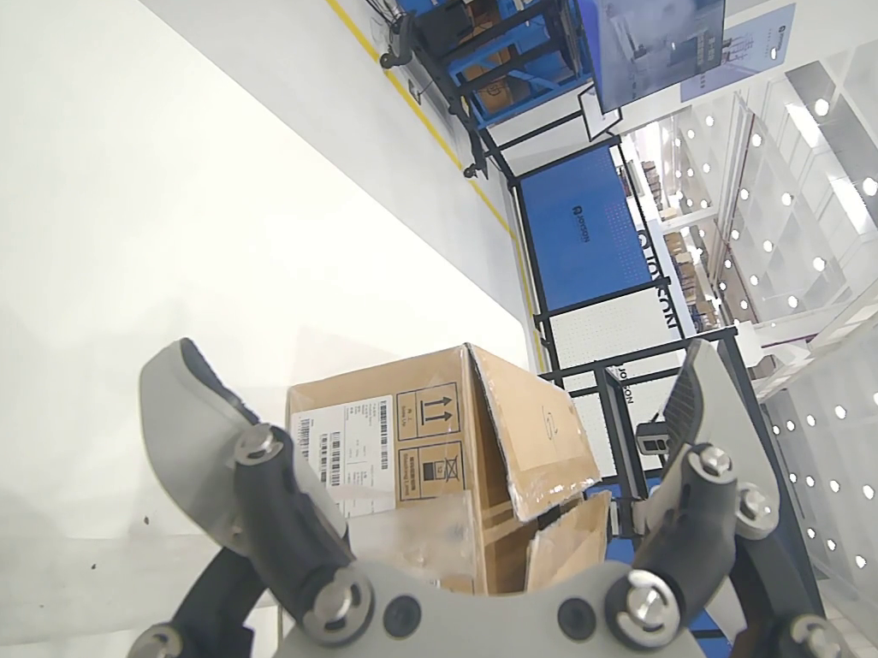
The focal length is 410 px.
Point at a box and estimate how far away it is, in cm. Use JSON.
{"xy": [411, 432], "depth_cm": 26.5}
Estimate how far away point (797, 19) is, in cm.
287.6
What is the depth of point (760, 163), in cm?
476.4
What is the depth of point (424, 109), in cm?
254.3
